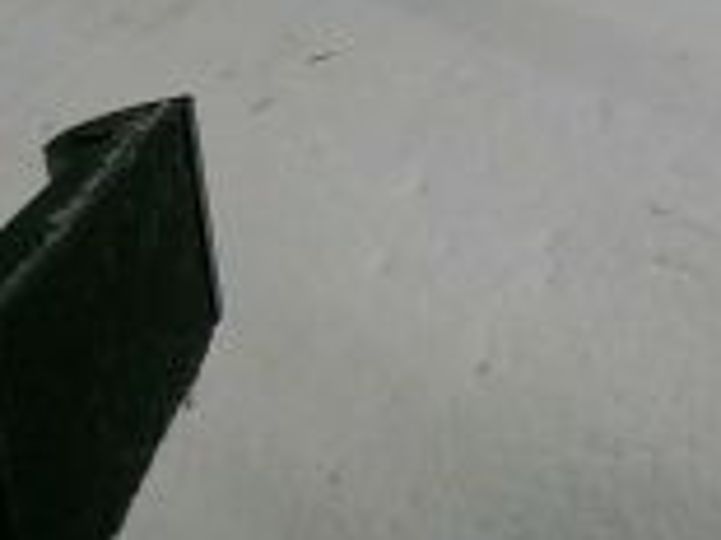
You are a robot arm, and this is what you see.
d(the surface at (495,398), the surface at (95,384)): 8 centimetres.
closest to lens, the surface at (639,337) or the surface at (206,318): The surface at (206,318).
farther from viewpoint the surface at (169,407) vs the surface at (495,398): The surface at (495,398).
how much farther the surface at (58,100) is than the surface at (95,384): 13 centimetres.
